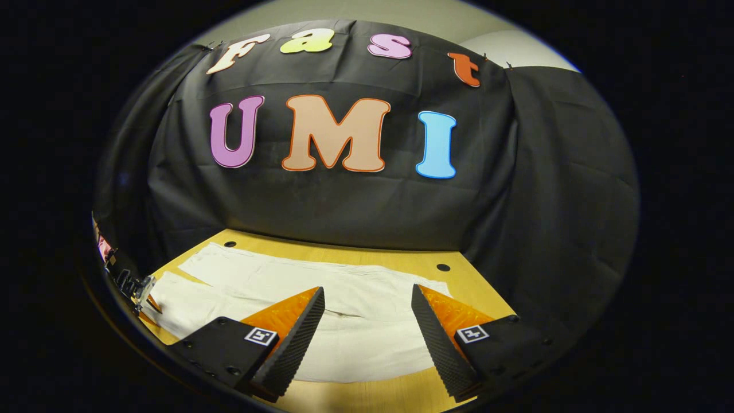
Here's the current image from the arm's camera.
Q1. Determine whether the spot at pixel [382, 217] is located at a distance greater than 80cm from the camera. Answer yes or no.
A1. No

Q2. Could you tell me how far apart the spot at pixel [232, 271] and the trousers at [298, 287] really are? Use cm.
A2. 20.9cm

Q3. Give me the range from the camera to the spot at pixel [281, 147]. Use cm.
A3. 49.0cm

